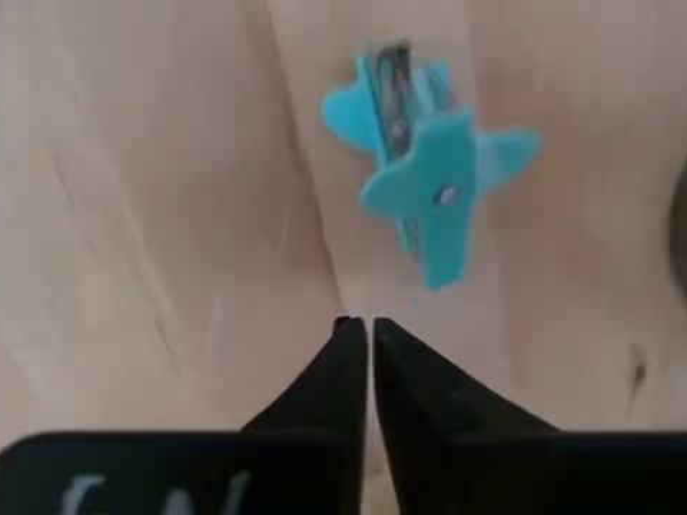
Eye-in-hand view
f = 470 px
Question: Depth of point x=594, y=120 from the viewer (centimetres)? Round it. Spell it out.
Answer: thirteen centimetres

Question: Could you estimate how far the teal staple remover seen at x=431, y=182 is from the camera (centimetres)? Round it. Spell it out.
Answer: nine centimetres

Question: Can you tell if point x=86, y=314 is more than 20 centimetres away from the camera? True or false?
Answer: false

